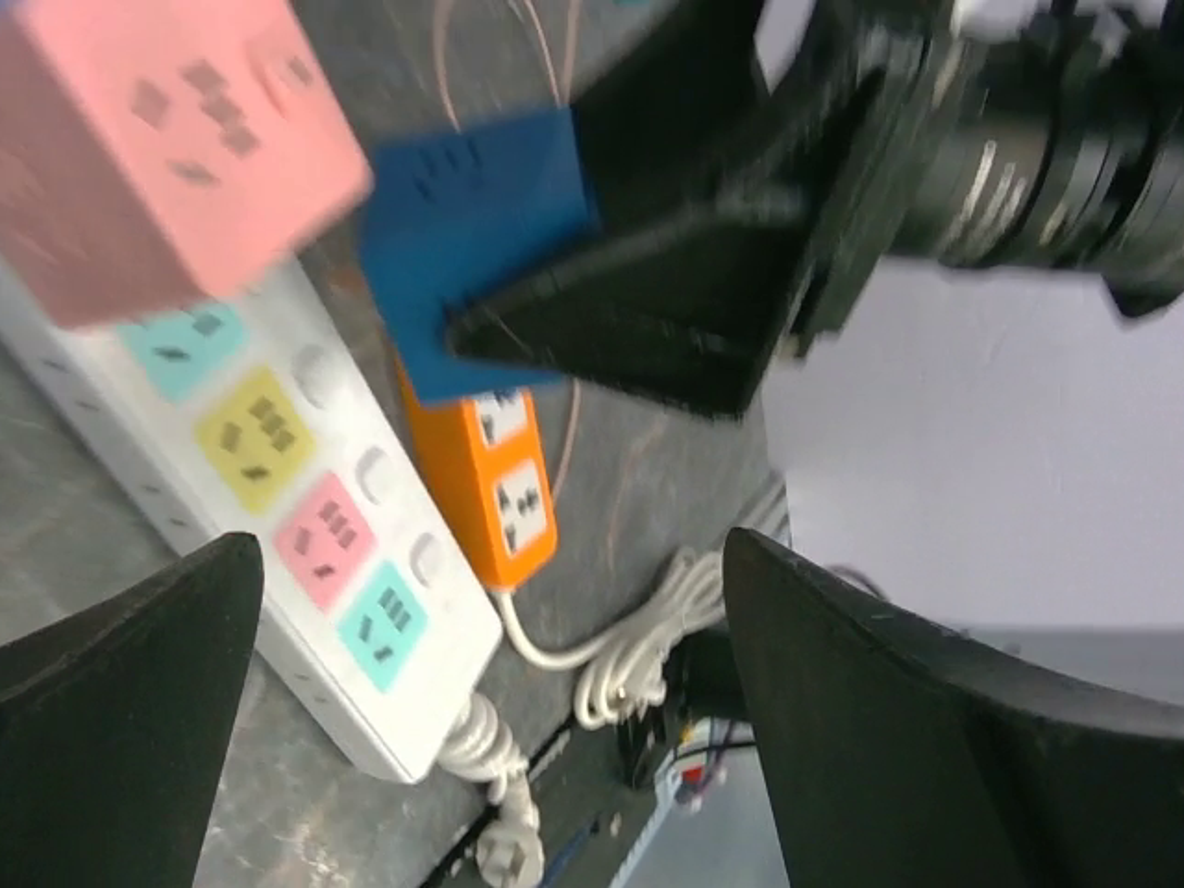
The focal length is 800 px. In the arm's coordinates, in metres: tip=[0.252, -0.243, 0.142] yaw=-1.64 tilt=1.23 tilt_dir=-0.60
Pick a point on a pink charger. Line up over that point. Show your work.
Pink charger: at (130, 128)
Where the gripper would land: (103, 535)
Offset right in the picture ≈ -0.047 m (as if seen from straight overhead; perspective puts the point's pixel right of the landing spot)
Offset up in the picture ≈ 0.074 m
Picture right, in the arm's axes = (cos(yaw), sin(yaw)) = (cos(-1.64), sin(-1.64)) = (-0.069, -0.998)
Picture up, in the arm's axes = (-sin(yaw), cos(yaw)) = (0.998, -0.069)
Move = offset right * picture right + offset up * picture up = -0.047 * (-0.069, -0.998) + 0.074 * (0.998, -0.069) = (0.077, 0.042) m
Goal = tip + move = (0.252, -0.243) + (0.077, 0.042) = (0.329, -0.201) m
Length of the move = sqrt(0.077^2 + 0.042^2) = 0.088 m
Lined up to begin with (within 0.02 m)? 0.088 >= 0.02, so no
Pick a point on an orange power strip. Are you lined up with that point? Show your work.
Orange power strip: at (472, 435)
Where the gripper would land: (103, 535)
Offset right in the picture ≈ 0.135 m
Offset up in the picture ≈ 0.035 m
Picture right, in the arm's axes = (cos(yaw), sin(yaw)) = (cos(-1.64), sin(-1.64)) = (-0.069, -0.998)
Picture up, in the arm's axes = (-sin(yaw), cos(yaw)) = (0.998, -0.069)
Move = offset right * picture right + offset up * picture up = 0.135 * (-0.069, -0.998) + 0.035 * (0.998, -0.069) = (0.026, -0.137) m
Goal = tip + move = (0.252, -0.243) + (0.026, -0.137) = (0.278, -0.380) m
Length of the move = sqrt(0.026^2 + (-0.137)^2) = 0.139 m
Lined up (within 0.02 m)? 0.139 >= 0.02, so no
